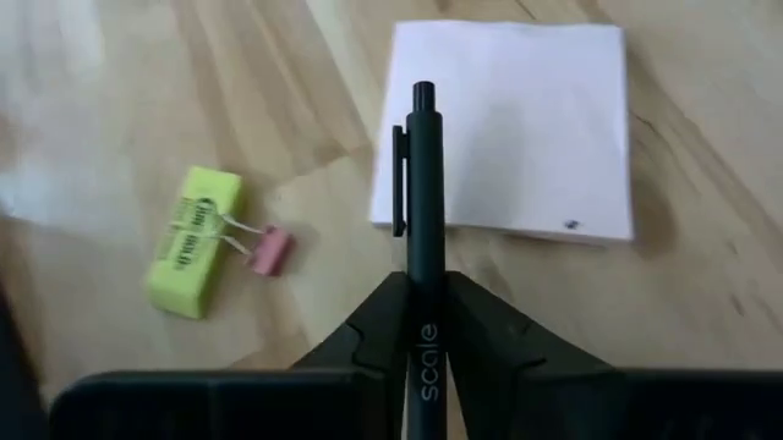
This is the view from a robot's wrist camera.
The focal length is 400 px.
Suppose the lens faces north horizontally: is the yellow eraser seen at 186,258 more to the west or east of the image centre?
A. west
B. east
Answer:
A. west
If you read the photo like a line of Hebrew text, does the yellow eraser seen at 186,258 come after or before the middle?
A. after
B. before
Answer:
A. after
